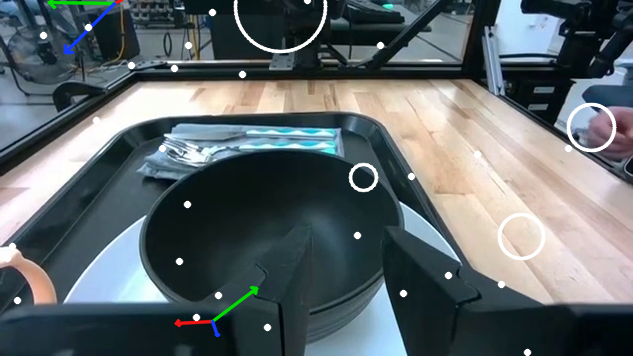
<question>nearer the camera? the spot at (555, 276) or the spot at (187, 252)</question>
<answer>the spot at (187, 252)</answer>
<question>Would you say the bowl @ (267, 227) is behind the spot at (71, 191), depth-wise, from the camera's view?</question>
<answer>no</answer>
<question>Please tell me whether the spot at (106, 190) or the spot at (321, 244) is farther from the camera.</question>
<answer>the spot at (106, 190)</answer>
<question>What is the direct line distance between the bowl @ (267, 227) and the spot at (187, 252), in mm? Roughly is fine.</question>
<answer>approximately 68 mm</answer>
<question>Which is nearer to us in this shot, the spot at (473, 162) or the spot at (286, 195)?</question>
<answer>the spot at (286, 195)</answer>
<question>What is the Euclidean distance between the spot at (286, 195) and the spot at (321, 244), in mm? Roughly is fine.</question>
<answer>approximately 50 mm</answer>
